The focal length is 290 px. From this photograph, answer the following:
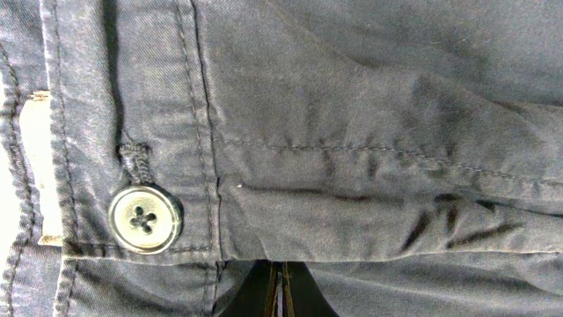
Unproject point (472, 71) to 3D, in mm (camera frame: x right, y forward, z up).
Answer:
(58, 86, 26)

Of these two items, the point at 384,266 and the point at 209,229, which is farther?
the point at 384,266

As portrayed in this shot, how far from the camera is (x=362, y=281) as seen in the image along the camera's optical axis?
97 mm

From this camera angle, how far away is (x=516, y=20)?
0.277 ft

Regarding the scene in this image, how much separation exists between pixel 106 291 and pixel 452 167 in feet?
0.346

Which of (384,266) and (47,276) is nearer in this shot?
(47,276)

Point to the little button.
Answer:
[144, 219]

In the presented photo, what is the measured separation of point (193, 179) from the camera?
7.0cm

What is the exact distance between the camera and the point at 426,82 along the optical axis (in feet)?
0.257

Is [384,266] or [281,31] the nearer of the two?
[281,31]

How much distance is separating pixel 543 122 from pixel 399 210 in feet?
0.175

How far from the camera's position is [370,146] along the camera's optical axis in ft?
0.261

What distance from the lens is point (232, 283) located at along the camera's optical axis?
85 millimetres

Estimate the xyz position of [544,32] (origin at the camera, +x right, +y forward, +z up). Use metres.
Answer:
(0.080, 0.087, 0.039)

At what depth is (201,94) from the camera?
0.215 ft

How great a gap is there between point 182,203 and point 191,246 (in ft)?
0.038

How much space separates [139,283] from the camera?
0.079 meters

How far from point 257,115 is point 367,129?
0.030 metres
